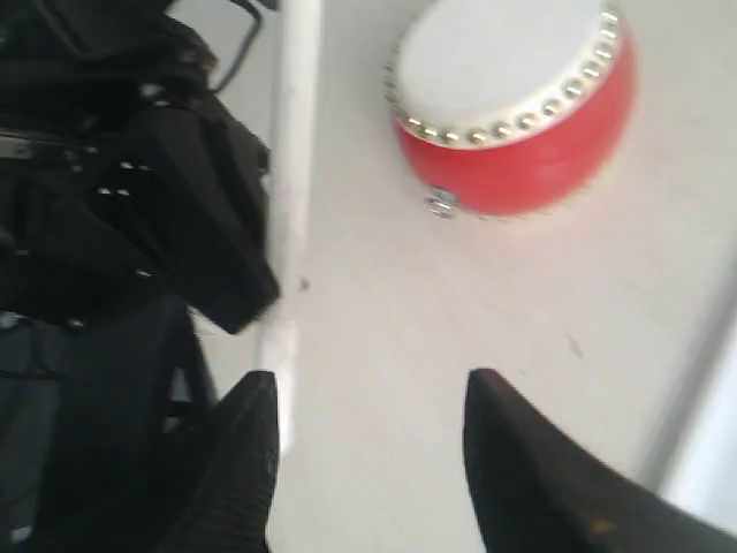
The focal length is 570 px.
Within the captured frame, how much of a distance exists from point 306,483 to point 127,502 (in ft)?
1.024

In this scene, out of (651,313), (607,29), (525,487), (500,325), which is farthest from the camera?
(500,325)

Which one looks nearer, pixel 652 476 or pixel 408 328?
pixel 652 476

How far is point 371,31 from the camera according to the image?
0.503 metres

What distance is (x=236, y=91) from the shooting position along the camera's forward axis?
1.866 feet

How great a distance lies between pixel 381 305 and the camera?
0.388 metres

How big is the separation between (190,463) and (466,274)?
0.303 meters

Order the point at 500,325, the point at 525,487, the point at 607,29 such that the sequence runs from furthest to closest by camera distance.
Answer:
the point at 500,325
the point at 607,29
the point at 525,487

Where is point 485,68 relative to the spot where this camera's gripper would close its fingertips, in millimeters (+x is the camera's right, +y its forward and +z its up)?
(59, 169, 128)

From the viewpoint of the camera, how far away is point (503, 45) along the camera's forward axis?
291mm

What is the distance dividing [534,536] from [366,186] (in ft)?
1.222

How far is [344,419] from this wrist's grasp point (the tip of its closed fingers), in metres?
0.257

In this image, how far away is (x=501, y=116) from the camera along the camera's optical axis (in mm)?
276

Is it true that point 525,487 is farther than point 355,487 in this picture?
No

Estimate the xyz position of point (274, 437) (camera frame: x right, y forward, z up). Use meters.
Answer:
(-0.018, 0.112, -0.036)

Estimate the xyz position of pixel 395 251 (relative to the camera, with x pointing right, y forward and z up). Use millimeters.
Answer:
(20, 401, 2)

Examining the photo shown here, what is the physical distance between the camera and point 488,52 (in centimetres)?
29.3

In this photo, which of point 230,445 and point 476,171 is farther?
point 476,171

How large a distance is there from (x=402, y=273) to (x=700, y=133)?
0.656 feet

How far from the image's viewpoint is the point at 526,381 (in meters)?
0.326

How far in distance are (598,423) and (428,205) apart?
17.8 cm

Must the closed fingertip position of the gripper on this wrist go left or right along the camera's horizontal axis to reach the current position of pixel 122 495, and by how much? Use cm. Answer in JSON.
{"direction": "left", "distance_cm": 3.3}

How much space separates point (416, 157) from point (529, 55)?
0.263 ft

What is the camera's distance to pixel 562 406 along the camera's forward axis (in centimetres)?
31.3

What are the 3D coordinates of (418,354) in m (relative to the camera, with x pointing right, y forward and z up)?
(0.033, 0.362, -0.063)

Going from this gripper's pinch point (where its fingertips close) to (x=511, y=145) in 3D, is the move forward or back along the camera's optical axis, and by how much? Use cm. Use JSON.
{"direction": "forward", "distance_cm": 16.2}

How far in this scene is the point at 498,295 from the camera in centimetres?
35.4
